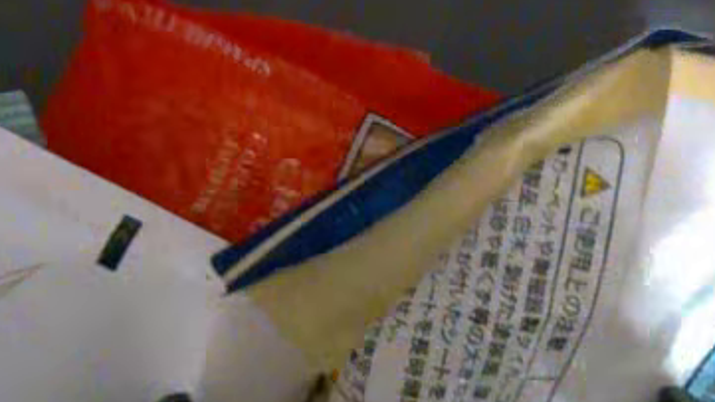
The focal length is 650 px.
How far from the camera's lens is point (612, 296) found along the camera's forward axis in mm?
83

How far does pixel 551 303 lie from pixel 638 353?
1.6cm

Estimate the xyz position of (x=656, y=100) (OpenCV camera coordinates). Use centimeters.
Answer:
(4.0, -1.3, 8.1)

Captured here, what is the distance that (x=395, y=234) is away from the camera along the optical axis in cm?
9.0

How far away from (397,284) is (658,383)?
4.1 cm

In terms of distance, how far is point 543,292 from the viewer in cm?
8.5

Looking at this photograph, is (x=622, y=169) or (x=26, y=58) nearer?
(x=622, y=169)

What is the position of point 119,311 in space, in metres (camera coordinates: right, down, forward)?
(-0.033, 0.015, 0.094)

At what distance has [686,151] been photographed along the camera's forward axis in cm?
8.1

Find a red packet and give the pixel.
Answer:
(222, 100)

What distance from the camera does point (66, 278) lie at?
0.093m

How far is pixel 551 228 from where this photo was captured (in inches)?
3.34

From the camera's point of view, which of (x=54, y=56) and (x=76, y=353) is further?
(x=54, y=56)

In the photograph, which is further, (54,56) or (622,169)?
(54,56)

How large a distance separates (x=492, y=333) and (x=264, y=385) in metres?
0.035

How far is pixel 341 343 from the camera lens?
0.093 meters

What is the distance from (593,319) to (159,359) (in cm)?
6.2

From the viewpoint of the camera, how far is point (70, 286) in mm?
93
